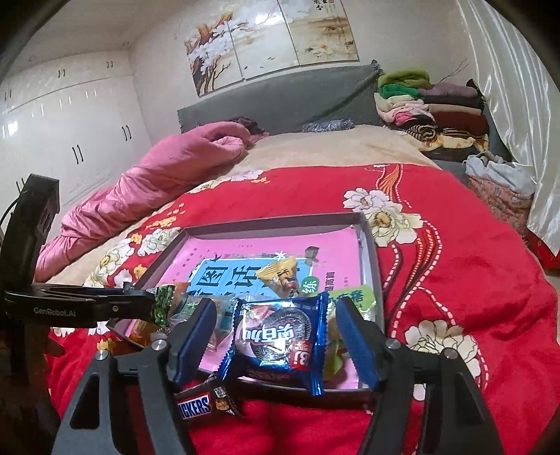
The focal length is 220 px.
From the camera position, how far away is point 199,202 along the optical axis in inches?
20.73

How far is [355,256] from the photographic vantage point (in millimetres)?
240

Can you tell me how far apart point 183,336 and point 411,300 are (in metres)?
0.184

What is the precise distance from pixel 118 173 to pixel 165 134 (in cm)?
79.4

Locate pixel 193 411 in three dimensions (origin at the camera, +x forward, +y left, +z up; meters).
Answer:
(0.119, 0.065, -0.128)

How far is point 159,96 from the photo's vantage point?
6.483ft

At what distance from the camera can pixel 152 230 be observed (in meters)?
0.436

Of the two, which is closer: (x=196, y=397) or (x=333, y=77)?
(x=196, y=397)

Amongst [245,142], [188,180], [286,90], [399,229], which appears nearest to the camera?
[399,229]

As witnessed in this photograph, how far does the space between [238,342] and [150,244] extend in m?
0.332

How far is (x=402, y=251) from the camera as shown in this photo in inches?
8.92

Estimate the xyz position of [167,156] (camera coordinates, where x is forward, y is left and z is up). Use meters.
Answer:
(0.696, 0.424, 0.339)

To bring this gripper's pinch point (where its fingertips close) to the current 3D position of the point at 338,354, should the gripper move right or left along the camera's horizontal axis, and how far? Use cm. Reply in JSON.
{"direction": "right", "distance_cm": 4.2}

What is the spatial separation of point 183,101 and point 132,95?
922 millimetres

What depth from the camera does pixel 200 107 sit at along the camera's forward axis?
191.4 centimetres

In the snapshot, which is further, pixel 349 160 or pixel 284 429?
pixel 349 160

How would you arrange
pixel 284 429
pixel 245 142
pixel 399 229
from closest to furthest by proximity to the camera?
1. pixel 284 429
2. pixel 399 229
3. pixel 245 142

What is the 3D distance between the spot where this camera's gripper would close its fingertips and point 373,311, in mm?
87

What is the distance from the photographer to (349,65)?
137.1 cm

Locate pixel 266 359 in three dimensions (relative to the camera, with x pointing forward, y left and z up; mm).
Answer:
(119, 7, -70)

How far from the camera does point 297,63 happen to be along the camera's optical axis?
1557 millimetres

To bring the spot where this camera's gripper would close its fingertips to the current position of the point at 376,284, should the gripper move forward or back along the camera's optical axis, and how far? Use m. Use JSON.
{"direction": "forward", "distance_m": 0.050}

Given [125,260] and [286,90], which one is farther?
[286,90]

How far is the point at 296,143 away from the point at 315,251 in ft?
3.192

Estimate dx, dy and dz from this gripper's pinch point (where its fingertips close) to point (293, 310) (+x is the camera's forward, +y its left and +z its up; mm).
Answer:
(9, -9, -7)

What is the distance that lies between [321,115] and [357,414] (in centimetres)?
201.7

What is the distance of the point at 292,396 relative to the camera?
0.123m
